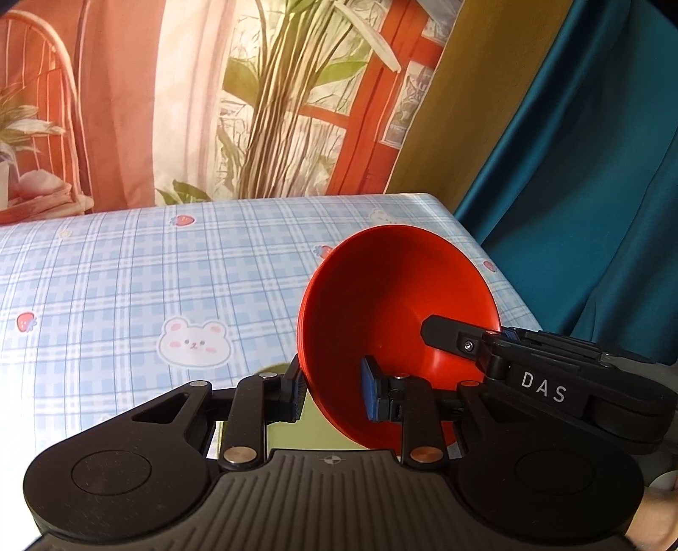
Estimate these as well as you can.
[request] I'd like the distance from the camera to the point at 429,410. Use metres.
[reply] 0.077 metres.
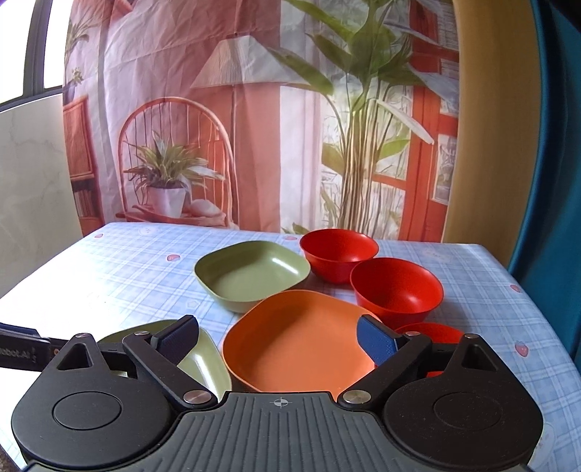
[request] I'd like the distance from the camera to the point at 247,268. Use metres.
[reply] 0.419 metres.
